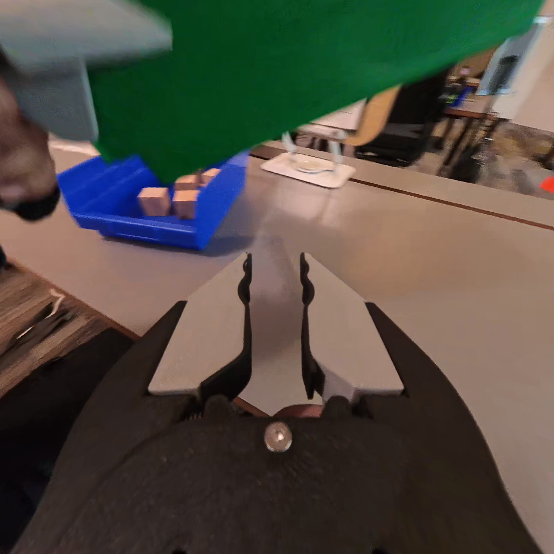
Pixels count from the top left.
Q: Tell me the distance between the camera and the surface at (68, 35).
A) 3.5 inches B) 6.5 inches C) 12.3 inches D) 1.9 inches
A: A)
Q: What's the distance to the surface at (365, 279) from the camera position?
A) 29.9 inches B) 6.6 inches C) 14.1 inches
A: C)
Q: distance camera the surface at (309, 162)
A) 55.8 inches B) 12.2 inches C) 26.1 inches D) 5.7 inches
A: C)
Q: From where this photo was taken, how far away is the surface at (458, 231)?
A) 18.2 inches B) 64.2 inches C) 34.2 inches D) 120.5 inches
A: A)
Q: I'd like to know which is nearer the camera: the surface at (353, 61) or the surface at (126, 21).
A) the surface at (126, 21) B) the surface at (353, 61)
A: A)
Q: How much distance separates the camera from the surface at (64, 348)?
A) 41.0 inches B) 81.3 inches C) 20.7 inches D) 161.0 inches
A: A)
